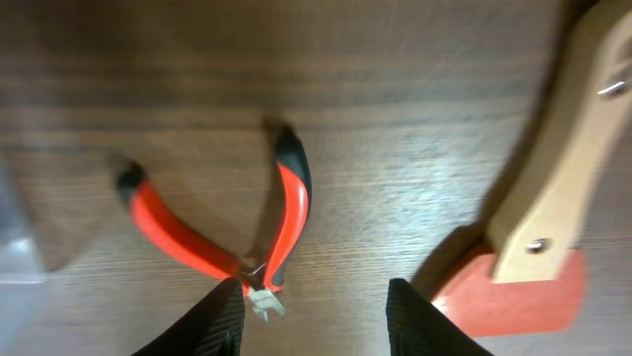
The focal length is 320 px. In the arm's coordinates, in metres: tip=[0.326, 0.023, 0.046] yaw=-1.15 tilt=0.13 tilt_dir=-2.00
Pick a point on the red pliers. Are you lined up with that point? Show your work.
Red pliers: at (176, 238)
Where the gripper would land: (303, 204)
Gap right in the image: about -0.058 m
Gap up in the image: about -0.019 m
Image right, in the arm's axes = (cos(yaw), sin(yaw)) = (cos(-1.15), sin(-1.15)) = (0.408, -0.913)
Image up, in the arm's axes = (-sin(yaw), cos(yaw)) = (0.913, 0.408)
Move = gap right * image right + gap up * image up = -0.058 * (0.408, -0.913) + (-0.019) * (0.913, 0.408) = (-0.041, 0.045) m
New position = tip + move = (0.326, 0.023) + (-0.041, 0.045) = (0.285, 0.068) m
Distance to move = sqrt((-0.041)^2 + 0.045^2) = 0.061 m
Lined up (within 0.02 m)? 0.061 >= 0.02, so no
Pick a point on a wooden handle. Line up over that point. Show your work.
Wooden handle: at (536, 222)
Where the gripper would land: (303, 204)
Gap right in the image: about 0.104 m
Gap up in the image: about -0.013 m
Image right, in the arm's axes = (cos(yaw), sin(yaw)) = (cos(-1.15), sin(-1.15)) = (0.408, -0.913)
Image up, in the arm's axes = (-sin(yaw), cos(yaw)) = (0.913, 0.408)
Move = gap right * image right + gap up * image up = 0.104 * (0.408, -0.913) + (-0.013) * (0.913, 0.408) = (0.031, -0.100) m
New position = tip + move = (0.326, 0.023) + (0.031, -0.100) = (0.357, -0.077) m
Distance to move = sqrt(0.031^2 + (-0.100)^2) = 0.105 m
Lined up before moving (within 0.02 m)? 0.105 >= 0.02, so no
